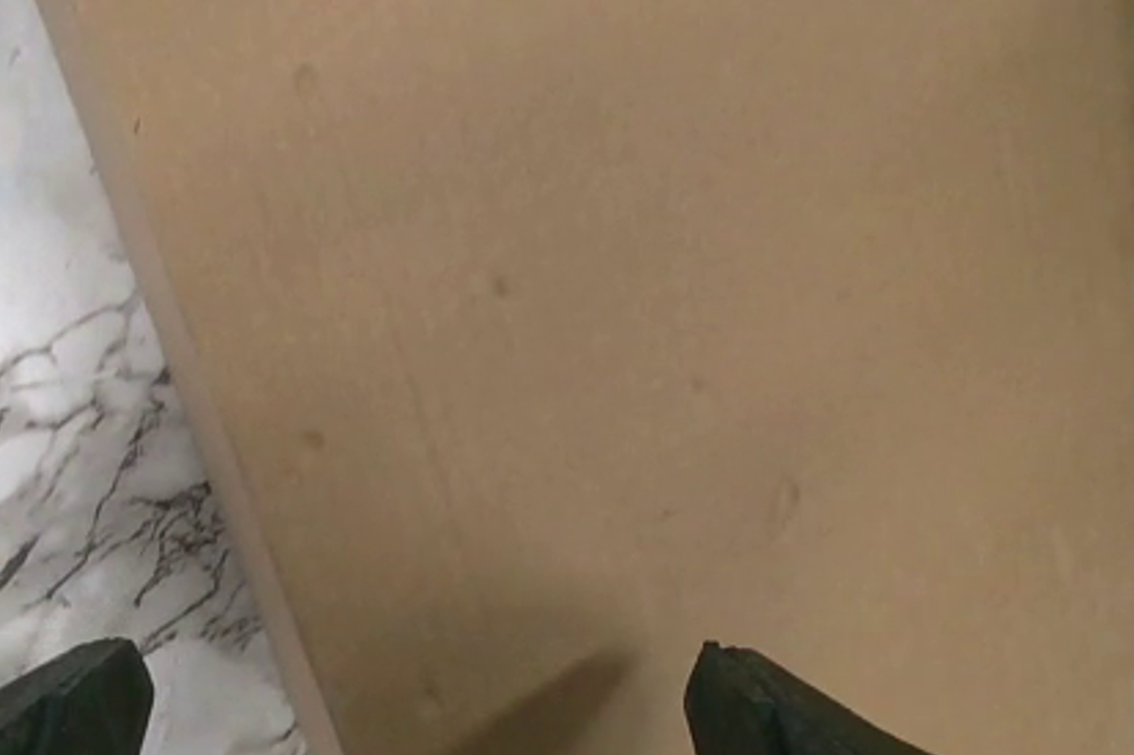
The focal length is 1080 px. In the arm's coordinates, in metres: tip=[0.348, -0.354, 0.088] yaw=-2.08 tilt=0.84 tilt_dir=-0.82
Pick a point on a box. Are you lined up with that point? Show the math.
Box: pixel (660, 259)
Where the gripper would land, going straight down: (406, 664)
Offset right in the image ≈ 0.038 m
Offset up in the image ≈ 0.058 m
Image right, in the arm's axes = (cos(yaw), sin(yaw)) = (cos(-2.08), sin(-2.08)) = (-0.487, -0.873)
Image up, in the arm's axes = (-sin(yaw), cos(yaw)) = (0.873, -0.487)
Move = offset right · image right + offset up · image up = 0.038 · (-0.487, -0.873) + 0.058 · (0.873, -0.487) = (0.032, -0.061) m
Goal = tip + move = (0.348, -0.354) + (0.032, -0.061) = (0.380, -0.415) m
Distance to move = √(0.032² + (-0.061)²) = 0.069 m
Lined up (within 0.02 m)? 0.069 ≥ 0.02, so no
